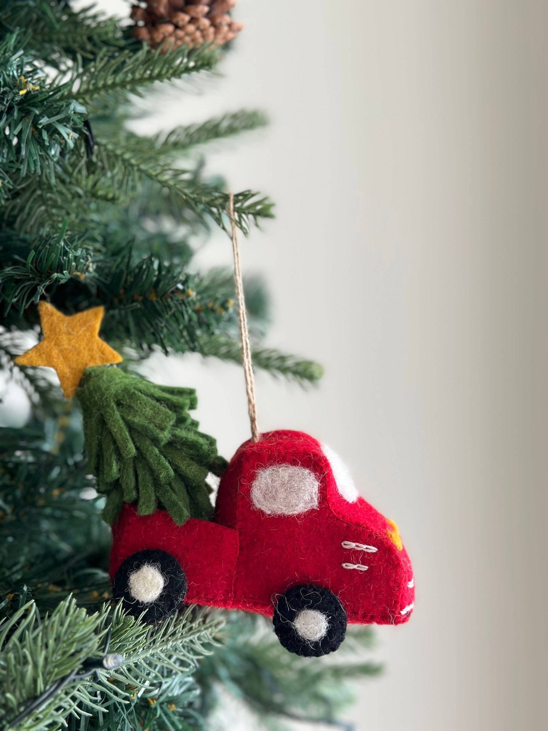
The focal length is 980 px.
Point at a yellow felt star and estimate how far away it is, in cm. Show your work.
Position in the image: (69, 345)
Opposite edges: (15, 358), (104, 340)
Size in the image = sqrt((104 - 15)^2 + (358 - 340)^2) = 91 px
Physical size ≈ 3.1 cm
Distance from the camera = focal length * physical size / size in the image = 980 * 3.1 / 91 = 33.4 cm
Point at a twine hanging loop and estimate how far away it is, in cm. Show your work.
Position in the image: (244, 327)
Opposite edges: (231, 193), (255, 441)
Size in the image = sqrt((255 - 231)^2 + (441 - 193)^2) = 249 px
Physical size ≈ 8.6 cm
Distance from the camera = focal length * physical size / size in the image = 980 * 8.6 / 249 = 33.8 cm
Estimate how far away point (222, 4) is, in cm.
36.7
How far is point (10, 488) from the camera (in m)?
0.38
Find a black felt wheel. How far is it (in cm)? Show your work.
Position in the image: (310, 620)
Opposite edges: (279, 598), (340, 643)
Size in the image = sqrt((340 - 279)^2 + (643 - 598)^2) = 76 px
Physical size ≈ 2.3 cm
Distance from the camera = focal length * physical size / size in the image = 980 * 2.3 / 76 = 29.7 cm
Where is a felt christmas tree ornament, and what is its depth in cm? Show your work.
Position in the image: (255, 514)
Opposite edges: (32, 349), (397, 623)
Size in the image = sqrt((397 - 32)^2 + (623 - 349)^2) = 456 px
Physical size ≈ 14.6 cm
Distance from the camera = focal length * physical size / size in the image = 980 * 14.6 / 456 = 31.4 cm
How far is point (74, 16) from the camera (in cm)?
38.3
